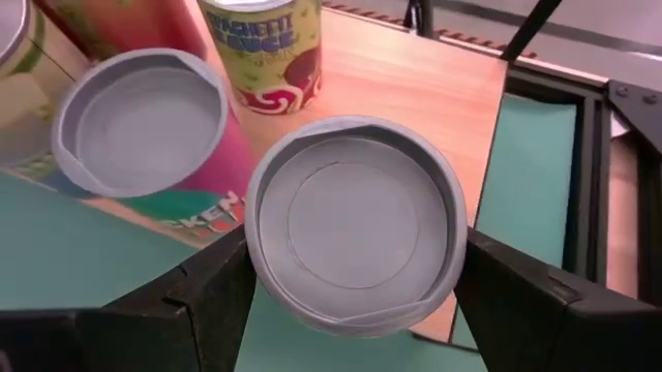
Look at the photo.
The gripper must shift which way to line up with the pink-sided can near (x=140, y=123), left or right? Left!
remaining end effector advance to the pink-sided can near (x=140, y=123)? The pink-sided can near (x=140, y=123) is 35 millimetres ahead.
As the gripper's camera sees it, which way, up or down, to aim at the pink-sided can near (x=140, y=123)? Move up in the image.
